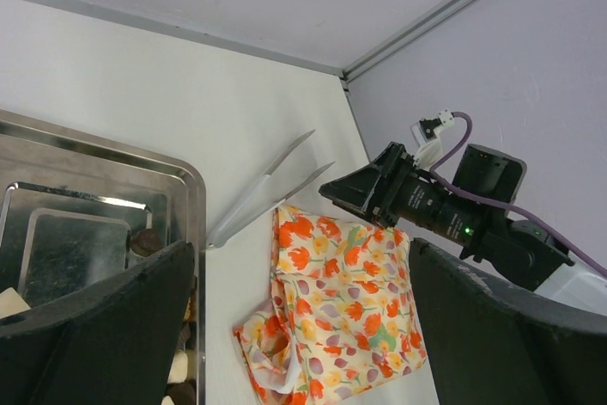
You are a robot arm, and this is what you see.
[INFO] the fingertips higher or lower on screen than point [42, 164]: Lower.
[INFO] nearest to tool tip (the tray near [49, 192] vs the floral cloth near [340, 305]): The tray.
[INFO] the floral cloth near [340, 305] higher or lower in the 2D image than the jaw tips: Lower.
